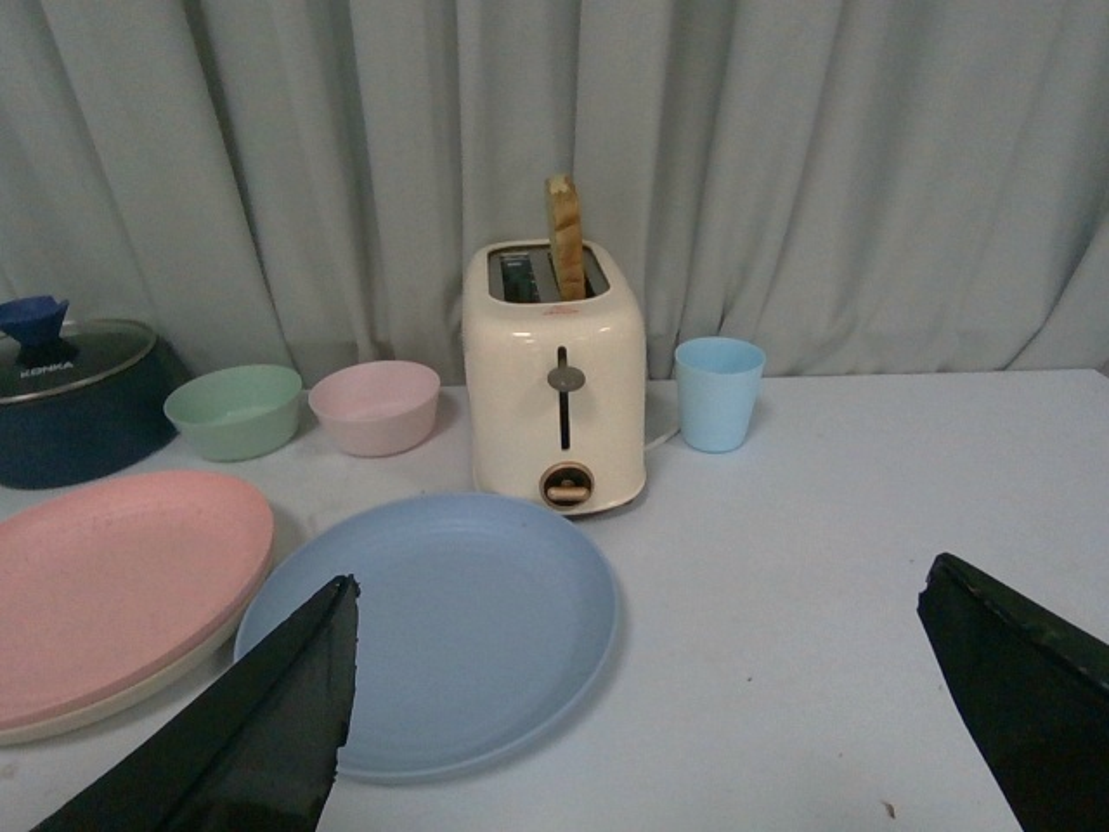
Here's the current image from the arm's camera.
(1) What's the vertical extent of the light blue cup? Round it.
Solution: 8 cm
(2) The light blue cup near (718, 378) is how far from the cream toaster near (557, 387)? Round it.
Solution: 18 cm
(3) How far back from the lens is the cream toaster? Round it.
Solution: 45 cm
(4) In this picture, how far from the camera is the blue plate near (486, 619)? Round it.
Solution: 44 cm
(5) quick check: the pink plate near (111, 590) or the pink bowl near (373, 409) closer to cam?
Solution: The pink plate
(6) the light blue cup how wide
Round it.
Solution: 7 cm
